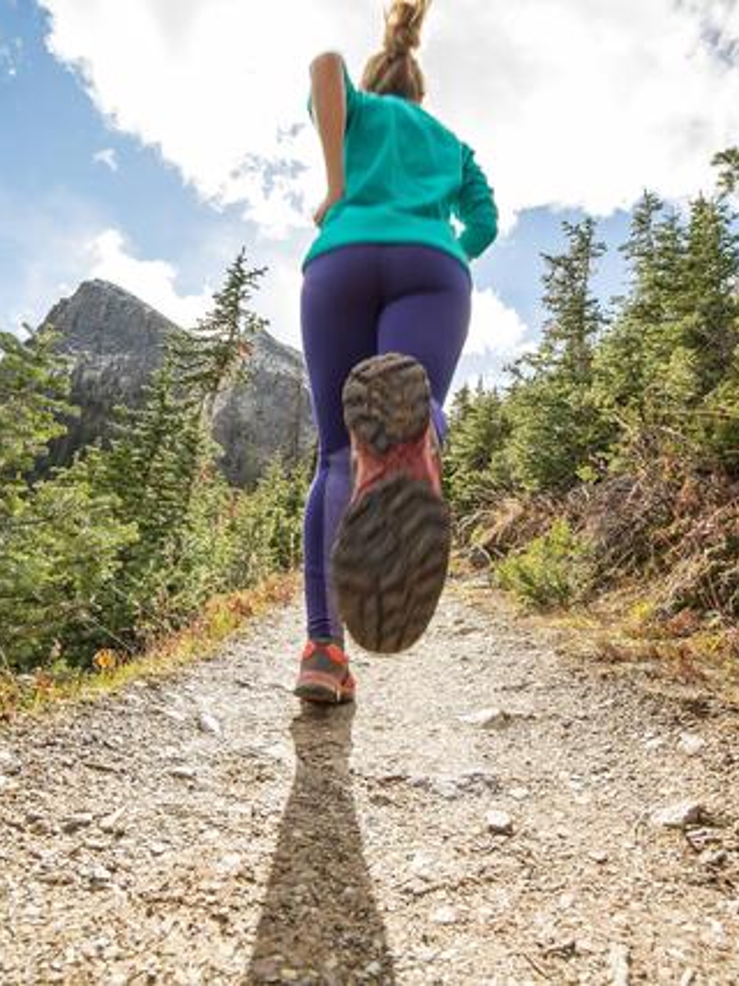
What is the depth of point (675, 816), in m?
1.538
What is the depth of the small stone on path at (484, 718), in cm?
244.8
